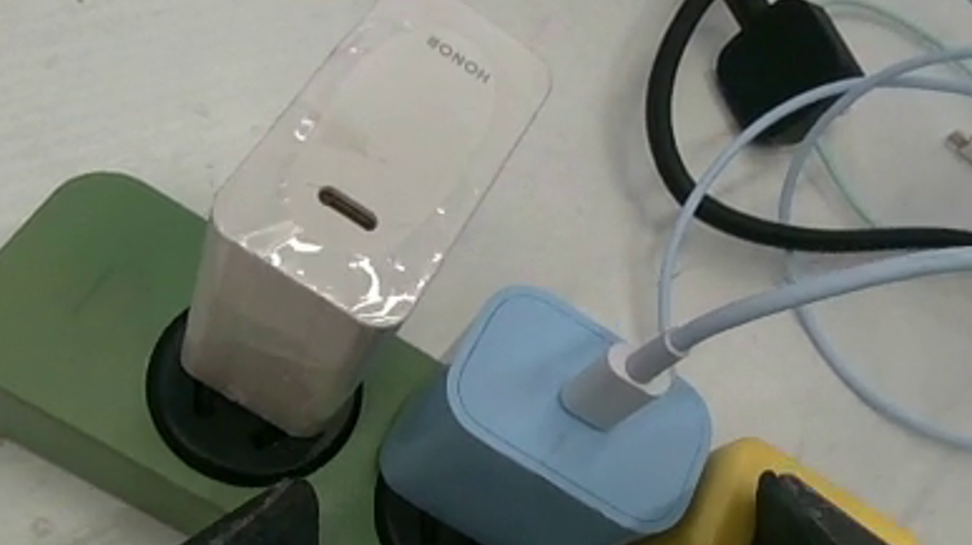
From the lens, the green power strip is about 16.4 cm away.
Right now, the white charger is 5.1 cm from the gripper tips.
To line up with the green power strip, the gripper must shift left.
